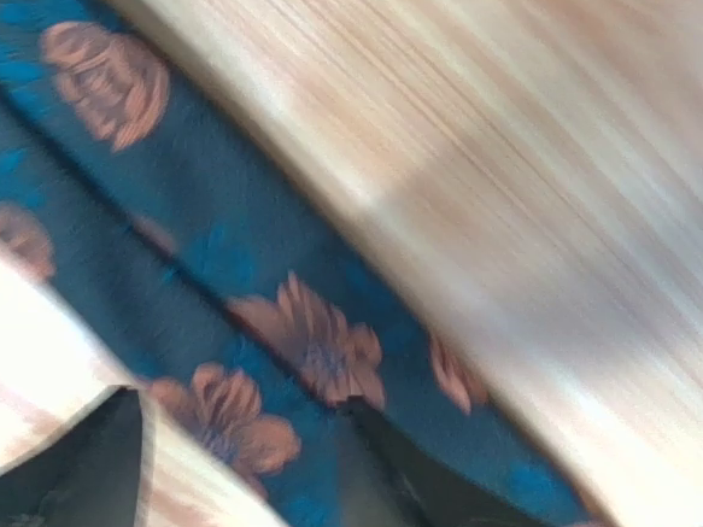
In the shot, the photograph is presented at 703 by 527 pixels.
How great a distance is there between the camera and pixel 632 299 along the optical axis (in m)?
0.137

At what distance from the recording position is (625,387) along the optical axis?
0.152m

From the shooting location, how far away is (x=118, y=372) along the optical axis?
0.635 feet

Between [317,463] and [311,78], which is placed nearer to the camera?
[311,78]

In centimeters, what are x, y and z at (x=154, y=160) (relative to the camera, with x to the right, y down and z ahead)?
(-3.5, -1.8, 13.5)

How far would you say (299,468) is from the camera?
19.2cm

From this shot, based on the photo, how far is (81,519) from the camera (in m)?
0.083

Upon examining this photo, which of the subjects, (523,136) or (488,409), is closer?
(523,136)

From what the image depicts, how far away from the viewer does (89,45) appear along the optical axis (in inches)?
4.80

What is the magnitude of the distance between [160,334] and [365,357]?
0.045 metres

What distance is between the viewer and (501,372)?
158mm

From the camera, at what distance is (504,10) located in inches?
4.29

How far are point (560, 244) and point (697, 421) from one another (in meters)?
0.049

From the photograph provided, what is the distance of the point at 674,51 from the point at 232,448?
13.1cm

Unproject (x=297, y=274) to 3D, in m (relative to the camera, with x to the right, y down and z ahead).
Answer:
(-0.011, 0.002, 0.149)

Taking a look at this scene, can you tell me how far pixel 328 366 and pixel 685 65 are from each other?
0.088 meters

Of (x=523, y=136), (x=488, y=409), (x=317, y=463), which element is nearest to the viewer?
(x=523, y=136)

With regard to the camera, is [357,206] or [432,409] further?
[432,409]

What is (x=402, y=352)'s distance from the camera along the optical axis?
15.7 centimetres

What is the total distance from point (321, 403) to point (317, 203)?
0.056 metres

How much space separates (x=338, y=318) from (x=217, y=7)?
6.4 centimetres

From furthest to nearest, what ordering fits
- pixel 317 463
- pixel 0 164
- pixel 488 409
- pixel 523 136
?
pixel 317 463 > pixel 488 409 > pixel 0 164 > pixel 523 136

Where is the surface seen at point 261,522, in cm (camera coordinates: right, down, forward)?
(-2.8, 7.9, 23.2)
